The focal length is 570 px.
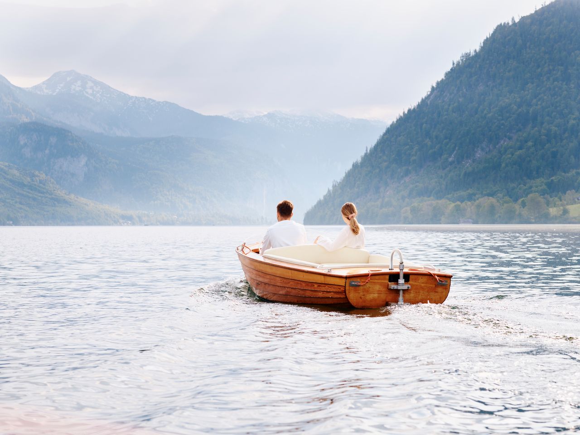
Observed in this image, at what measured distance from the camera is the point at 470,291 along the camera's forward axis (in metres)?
17.9

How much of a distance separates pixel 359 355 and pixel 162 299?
962 centimetres

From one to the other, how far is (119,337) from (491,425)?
7472mm

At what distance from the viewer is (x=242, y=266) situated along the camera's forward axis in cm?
1859

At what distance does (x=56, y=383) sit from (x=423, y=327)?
6423 mm

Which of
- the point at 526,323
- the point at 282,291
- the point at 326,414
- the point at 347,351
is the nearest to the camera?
the point at 326,414

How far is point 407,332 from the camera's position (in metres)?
10.3

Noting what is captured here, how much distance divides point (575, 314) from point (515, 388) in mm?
6689

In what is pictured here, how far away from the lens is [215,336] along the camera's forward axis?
1093 centimetres

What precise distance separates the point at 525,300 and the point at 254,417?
11.2 meters

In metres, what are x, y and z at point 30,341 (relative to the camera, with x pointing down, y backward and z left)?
(2.31, -10.60, 4.83)

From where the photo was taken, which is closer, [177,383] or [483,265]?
[177,383]

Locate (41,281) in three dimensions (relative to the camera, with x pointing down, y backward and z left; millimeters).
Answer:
(2565, -22938, 10031)

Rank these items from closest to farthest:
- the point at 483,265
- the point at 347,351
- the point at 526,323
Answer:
the point at 347,351 → the point at 526,323 → the point at 483,265

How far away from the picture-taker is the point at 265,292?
16078mm

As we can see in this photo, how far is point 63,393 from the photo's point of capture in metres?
7.34

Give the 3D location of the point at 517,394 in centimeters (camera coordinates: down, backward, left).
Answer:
(207, -666, -266)

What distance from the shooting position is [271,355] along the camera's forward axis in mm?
9094

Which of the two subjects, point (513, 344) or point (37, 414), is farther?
point (513, 344)

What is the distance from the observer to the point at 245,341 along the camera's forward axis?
406 inches

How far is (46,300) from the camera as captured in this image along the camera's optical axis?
1675 cm

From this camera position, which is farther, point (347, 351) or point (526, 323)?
point (526, 323)

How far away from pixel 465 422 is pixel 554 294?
12157mm
